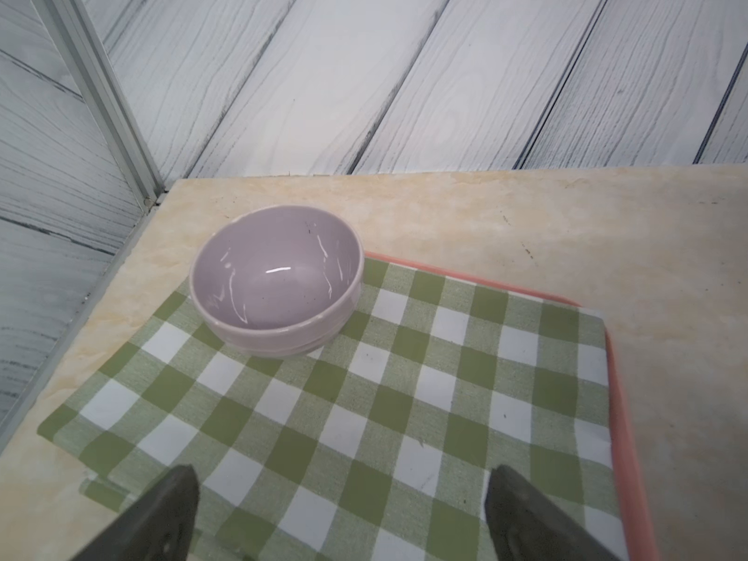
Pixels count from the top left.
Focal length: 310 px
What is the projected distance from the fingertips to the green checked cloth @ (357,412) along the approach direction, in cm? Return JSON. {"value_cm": 8.3}
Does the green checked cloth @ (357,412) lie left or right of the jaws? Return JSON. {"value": "right"}
